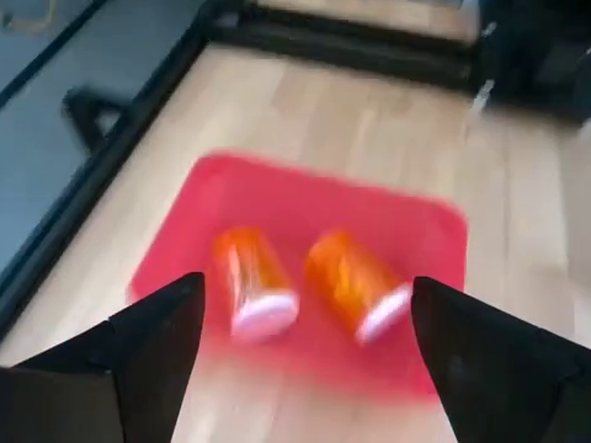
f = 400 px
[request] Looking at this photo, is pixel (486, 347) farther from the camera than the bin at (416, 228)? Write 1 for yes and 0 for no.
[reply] 0
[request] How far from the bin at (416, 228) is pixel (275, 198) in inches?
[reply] 4.0
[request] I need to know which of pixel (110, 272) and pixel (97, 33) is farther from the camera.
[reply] pixel (97, 33)
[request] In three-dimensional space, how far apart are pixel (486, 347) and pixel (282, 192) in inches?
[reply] 8.9
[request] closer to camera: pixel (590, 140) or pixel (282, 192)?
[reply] pixel (282, 192)
